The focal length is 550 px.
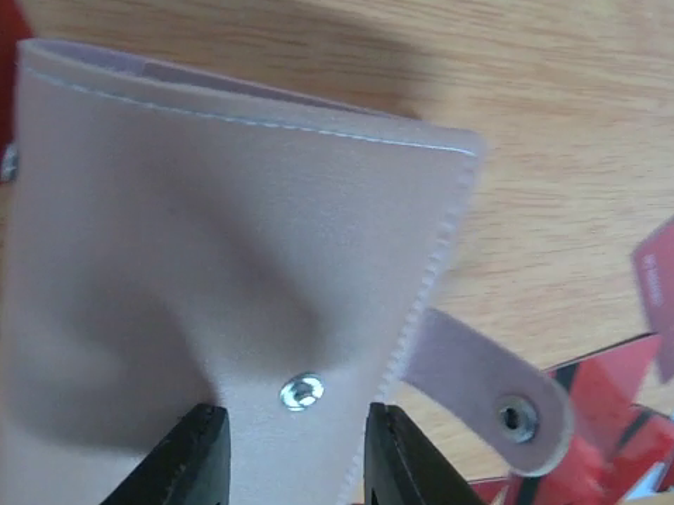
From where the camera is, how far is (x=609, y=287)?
171 millimetres

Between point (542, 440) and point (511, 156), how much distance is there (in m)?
0.061

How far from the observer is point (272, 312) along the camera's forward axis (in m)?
0.090

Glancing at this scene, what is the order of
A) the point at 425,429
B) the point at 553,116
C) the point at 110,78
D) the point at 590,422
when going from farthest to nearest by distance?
the point at 590,422, the point at 425,429, the point at 553,116, the point at 110,78

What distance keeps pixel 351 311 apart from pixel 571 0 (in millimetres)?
77

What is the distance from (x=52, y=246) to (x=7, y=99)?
2.3cm

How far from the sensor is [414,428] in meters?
0.084

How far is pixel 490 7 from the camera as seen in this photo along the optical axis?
0.344ft

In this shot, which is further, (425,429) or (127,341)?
(425,429)

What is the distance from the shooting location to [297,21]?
90 millimetres

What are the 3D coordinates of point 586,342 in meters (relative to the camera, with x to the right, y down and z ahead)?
(0.079, 0.029, 0.181)

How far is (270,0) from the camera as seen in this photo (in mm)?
86

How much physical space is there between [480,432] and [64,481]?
8.5cm

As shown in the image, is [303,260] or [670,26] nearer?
[303,260]

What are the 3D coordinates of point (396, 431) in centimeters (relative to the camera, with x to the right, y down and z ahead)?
(0.9, 2.7, 8.4)

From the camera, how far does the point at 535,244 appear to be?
146 millimetres

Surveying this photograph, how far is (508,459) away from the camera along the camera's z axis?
11.9 cm

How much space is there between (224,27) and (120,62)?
18 mm

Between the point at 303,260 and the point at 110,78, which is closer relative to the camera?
the point at 110,78

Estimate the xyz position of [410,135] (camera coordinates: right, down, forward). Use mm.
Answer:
(11, -18, 86)

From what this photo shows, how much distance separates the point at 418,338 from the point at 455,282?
0.75 inches

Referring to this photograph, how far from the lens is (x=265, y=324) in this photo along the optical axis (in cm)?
9.1

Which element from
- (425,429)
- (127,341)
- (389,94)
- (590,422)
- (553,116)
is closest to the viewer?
(127,341)
